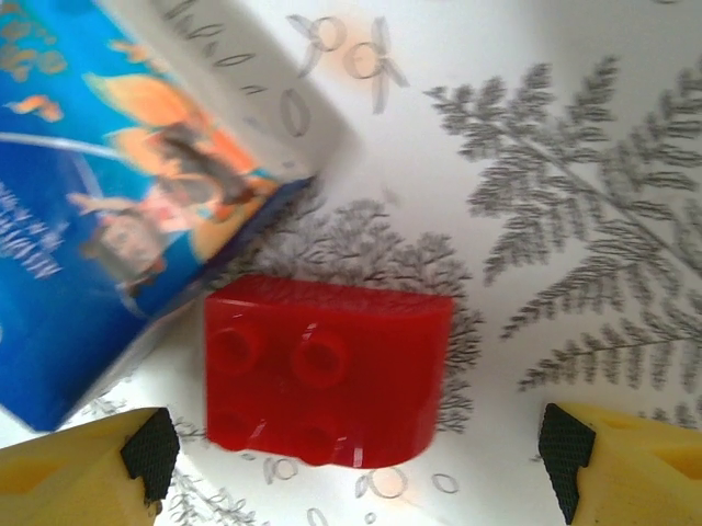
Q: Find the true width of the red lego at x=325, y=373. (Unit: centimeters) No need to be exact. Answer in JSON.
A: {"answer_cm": 5}
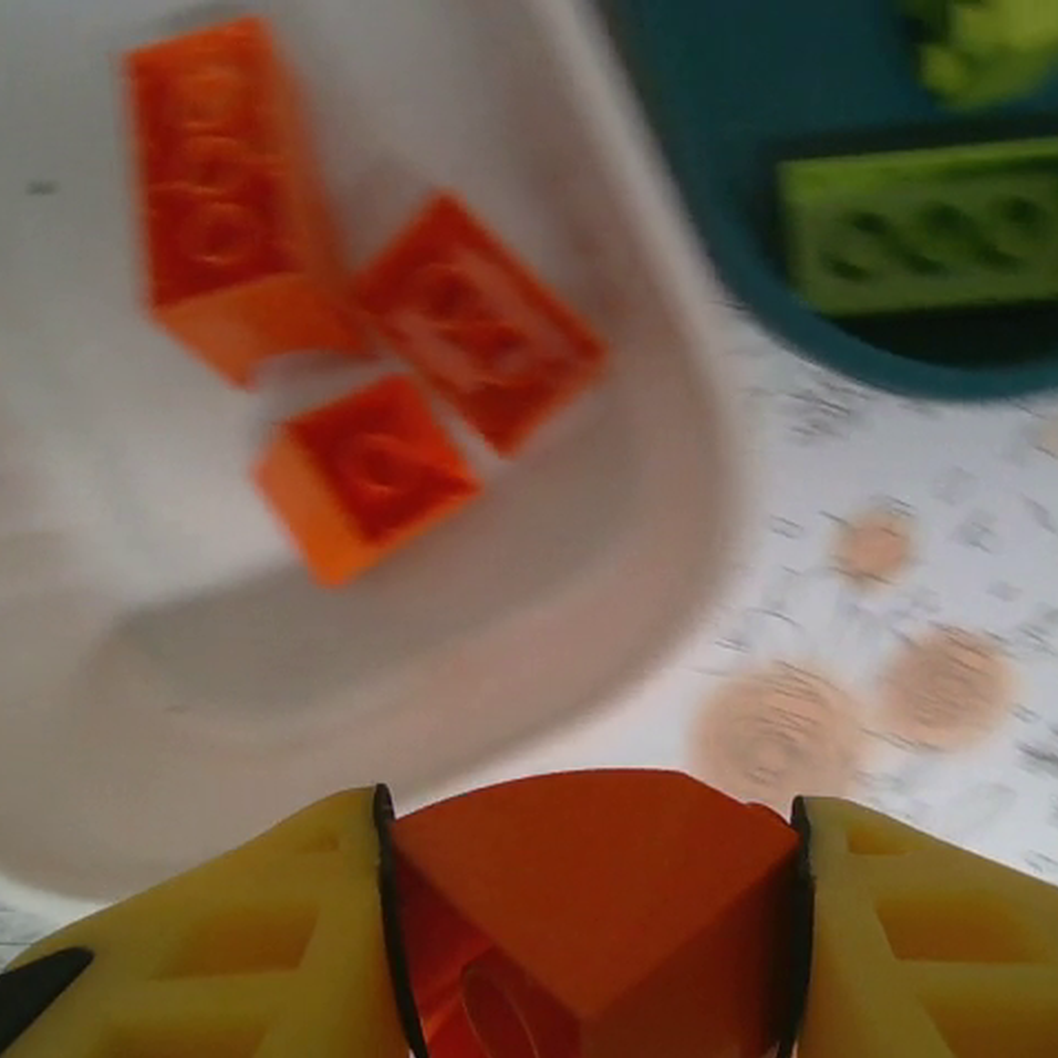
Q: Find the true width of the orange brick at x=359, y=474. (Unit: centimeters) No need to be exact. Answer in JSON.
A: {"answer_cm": 4}
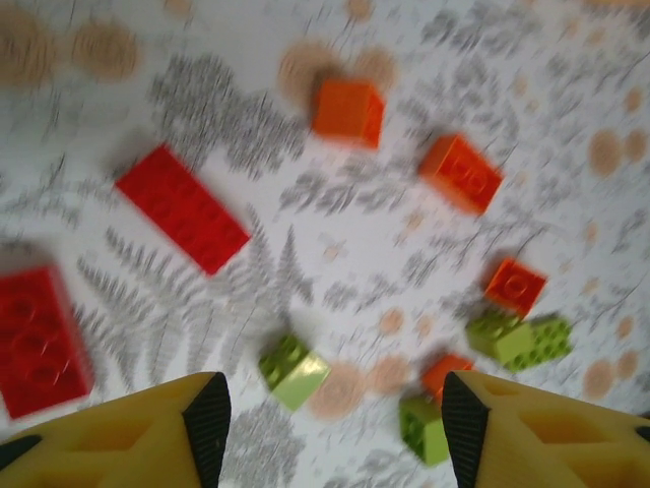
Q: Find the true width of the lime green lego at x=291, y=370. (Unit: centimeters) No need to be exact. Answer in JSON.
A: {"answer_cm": 3}
